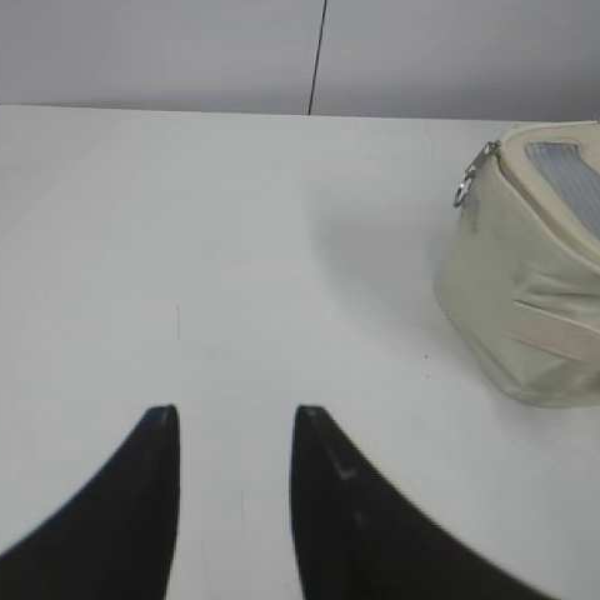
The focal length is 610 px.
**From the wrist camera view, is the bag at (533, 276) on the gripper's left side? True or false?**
false

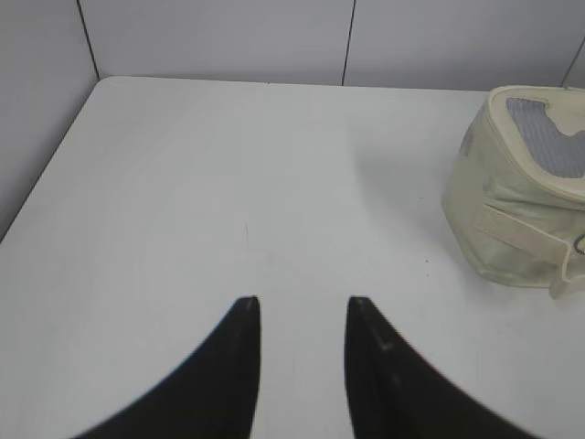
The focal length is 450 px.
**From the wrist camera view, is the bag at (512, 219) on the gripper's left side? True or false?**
false

